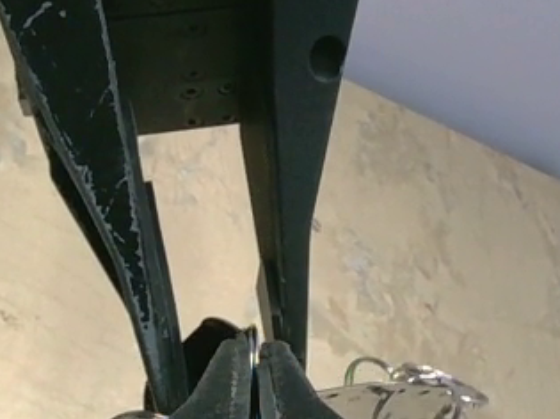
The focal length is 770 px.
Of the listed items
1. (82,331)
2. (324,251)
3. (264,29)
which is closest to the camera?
(264,29)

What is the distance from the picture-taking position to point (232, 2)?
15.9cm

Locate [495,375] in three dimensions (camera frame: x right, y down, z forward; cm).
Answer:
(18.0, 13.9, 65.2)

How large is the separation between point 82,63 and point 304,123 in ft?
0.15

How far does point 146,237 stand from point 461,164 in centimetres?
68.3

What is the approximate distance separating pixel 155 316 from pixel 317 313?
0.42 meters

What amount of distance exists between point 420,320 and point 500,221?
0.672 ft

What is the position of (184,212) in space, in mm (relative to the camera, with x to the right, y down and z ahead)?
(-69, 2, 555)

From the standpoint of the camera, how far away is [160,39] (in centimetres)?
16.2

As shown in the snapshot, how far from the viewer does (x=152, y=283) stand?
0.546 ft

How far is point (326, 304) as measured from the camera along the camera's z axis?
0.59m

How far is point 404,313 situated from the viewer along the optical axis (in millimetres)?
630

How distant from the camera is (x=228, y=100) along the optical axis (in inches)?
7.03

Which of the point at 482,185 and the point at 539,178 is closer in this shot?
the point at 482,185

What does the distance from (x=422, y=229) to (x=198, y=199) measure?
0.767 feet

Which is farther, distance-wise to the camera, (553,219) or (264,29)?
(553,219)

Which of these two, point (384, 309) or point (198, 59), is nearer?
point (198, 59)

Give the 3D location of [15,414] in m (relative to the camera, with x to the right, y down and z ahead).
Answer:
(-0.142, 0.110, 0.410)

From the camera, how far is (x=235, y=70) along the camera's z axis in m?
0.17

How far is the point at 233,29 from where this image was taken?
0.16 meters

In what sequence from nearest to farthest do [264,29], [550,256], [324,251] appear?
[264,29]
[324,251]
[550,256]

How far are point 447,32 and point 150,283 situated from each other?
66.1 centimetres

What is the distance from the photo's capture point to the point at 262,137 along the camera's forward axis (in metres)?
0.17
